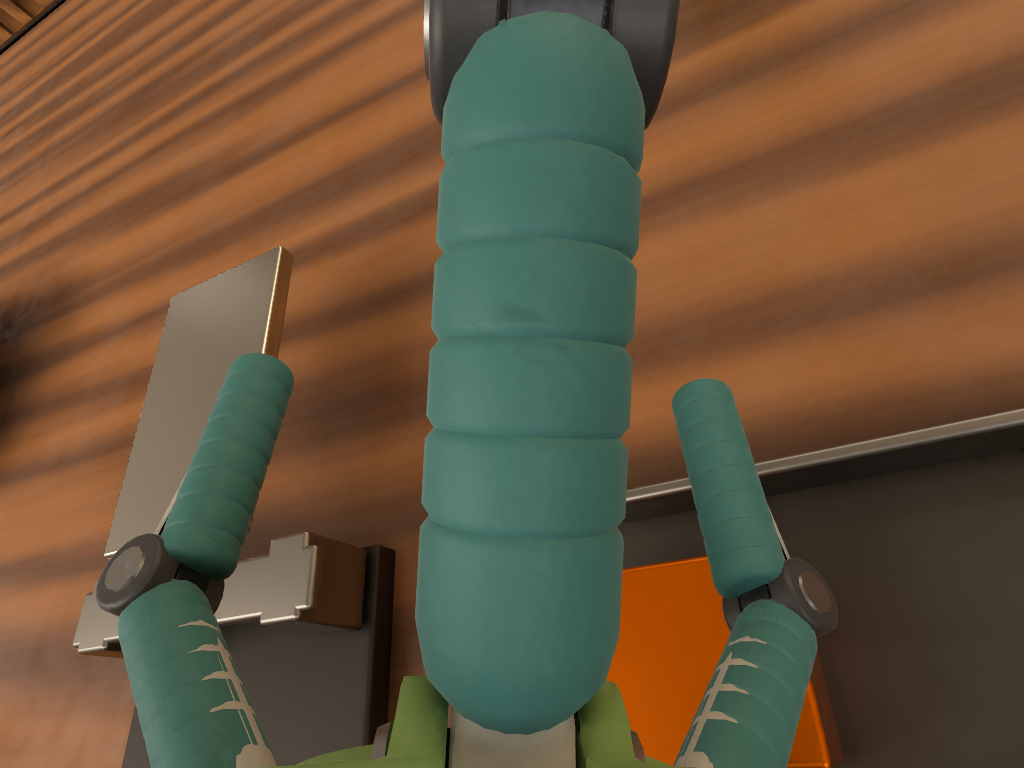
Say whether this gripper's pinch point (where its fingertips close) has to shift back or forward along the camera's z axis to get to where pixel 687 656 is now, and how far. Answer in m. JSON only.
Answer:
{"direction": "forward", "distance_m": 0.035}

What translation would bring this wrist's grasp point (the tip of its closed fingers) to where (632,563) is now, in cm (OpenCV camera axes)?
(4.4, 8.0, 8.9)

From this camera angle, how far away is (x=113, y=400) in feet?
1.498

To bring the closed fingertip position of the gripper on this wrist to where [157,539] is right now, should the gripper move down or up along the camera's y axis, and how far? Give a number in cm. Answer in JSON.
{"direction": "down", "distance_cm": 4.7}

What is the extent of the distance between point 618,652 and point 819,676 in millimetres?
51

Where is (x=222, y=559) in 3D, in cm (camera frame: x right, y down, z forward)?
(-5.1, 3.1, 11.4)

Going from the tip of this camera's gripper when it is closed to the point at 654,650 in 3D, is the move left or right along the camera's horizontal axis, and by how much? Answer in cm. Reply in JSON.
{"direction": "right", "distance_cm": 4.0}

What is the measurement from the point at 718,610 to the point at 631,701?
3.2 cm

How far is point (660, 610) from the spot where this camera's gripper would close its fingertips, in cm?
10.0

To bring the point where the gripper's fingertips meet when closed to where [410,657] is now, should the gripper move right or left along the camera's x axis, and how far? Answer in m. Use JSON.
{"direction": "left", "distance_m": 0.037}

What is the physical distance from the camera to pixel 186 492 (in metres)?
0.119

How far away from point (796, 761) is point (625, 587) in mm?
54

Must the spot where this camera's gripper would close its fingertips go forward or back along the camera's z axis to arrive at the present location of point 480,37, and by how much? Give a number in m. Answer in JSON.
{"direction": "back", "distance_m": 0.088}

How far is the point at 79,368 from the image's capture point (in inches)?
19.76

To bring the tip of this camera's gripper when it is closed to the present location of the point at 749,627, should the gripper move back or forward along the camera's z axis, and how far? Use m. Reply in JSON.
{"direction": "back", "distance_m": 0.017}

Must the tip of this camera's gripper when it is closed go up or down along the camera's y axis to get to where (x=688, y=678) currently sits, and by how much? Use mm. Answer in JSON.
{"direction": "down", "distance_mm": 93}

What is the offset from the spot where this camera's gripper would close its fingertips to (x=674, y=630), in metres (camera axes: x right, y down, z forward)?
(0.045, 0.084, 0.039)

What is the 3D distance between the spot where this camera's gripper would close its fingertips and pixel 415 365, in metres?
0.202

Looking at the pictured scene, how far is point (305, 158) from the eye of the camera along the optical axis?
468 mm

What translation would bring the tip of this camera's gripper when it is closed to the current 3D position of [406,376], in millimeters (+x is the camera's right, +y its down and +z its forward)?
(-49, 16, 197)
